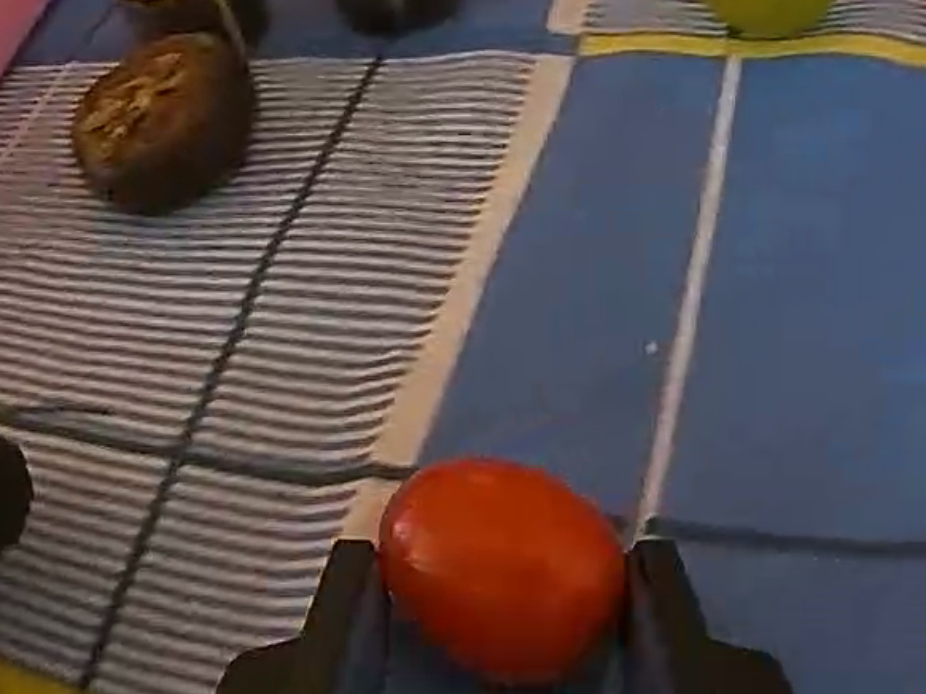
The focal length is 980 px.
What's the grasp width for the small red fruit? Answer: 3.0 cm
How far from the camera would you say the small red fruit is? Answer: 10.8 cm
